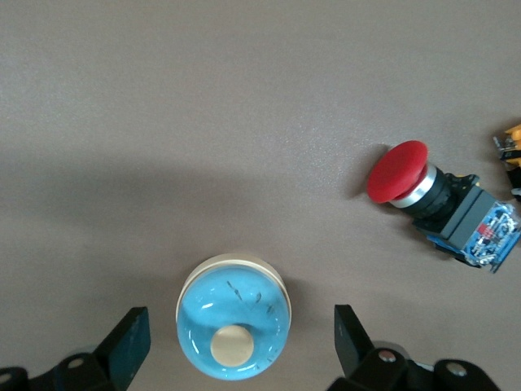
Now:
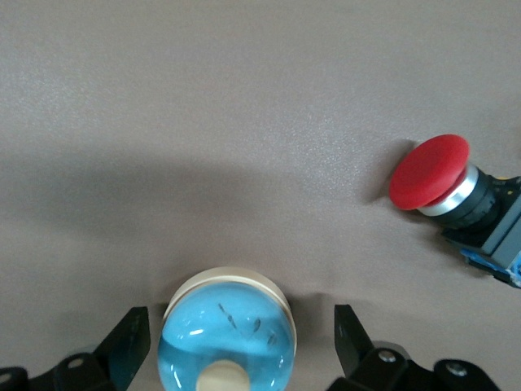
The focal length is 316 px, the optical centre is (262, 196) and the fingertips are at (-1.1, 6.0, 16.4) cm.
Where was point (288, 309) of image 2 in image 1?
[284, 287]
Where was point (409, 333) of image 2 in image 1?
[387, 308]
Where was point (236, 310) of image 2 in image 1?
[242, 286]
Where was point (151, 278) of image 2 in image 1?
[166, 264]
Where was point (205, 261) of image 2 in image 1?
[214, 249]
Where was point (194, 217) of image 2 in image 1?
[204, 211]
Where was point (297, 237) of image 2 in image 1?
[291, 227]
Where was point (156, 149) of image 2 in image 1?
[171, 155]
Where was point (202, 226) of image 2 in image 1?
[210, 219]
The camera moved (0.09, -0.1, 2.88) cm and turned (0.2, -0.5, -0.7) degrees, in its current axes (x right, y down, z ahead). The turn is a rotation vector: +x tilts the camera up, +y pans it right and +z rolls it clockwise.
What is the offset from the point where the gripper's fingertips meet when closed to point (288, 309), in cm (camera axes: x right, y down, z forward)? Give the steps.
Same point in image 1: (284, 287)
Lens distortion: small
Without the rotation = (284, 287) rotated by (-0.2, 0.5, 0.7) degrees = (286, 289)
Disparity in y = 289 - 309 = -20 px
Pixels from centre = 289 - 196 = 93 px
Depth = (focal length * move down - pixels from centre * move ahead) / disparity = (316 * (-0.1) - 93 * 2.88) / (-20) = (-31.6 - 267.84) / (-20) = -299.44 / (-20) = 15.0 cm
Right of the camera = (x - centre x) * depth / focal length = (288 - 262) * 15.0 / 316 = 1.2 cm
Down from the camera = (y - centre y) * depth / focal length = (309 - 196) * 15.0 / 316 = 5.4 cm
Offset = (right, down, depth) - fingertips = (1.2, 5.4, 15.0) - (-1.1, 6.0, 16.4) = (2.3, -0.6, -1.4) cm
Would the fingertips close on that exact spot? maybe
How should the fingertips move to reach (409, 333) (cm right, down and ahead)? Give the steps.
Same point in image 1: (387, 308)
Lens distortion: small
Without the rotation = (387, 308) rotated by (-0.2, 0.5, 0.7) degrees = (389, 311)
Disparity in y = 311 - 333 = -22 px
Pixels from centre = 311 - 196 = 115 px
Depth = (focal length * move down - pixels from centre * move ahead) / disparity = (316 * (-0.1) - 115 * 2.88) / (-22) = (-31.6 - 331.2) / (-22) = -362.8 / (-22) = 16.5 cm
Right of the camera = (x - centre x) * depth / focal length = (409 - 262) * 16.5 / 316 = 7.7 cm
Down from the camera = (y - centre y) * depth / focal length = (333 - 196) * 16.5 / 316 = 7.2 cm
Offset = (right, down, depth) - fingertips = (7.7, 7.2, 16.5) - (-1.1, 6.0, 16.4) = (8.8, 1.2, 0.1) cm
Would the fingertips close on that exact spot? no
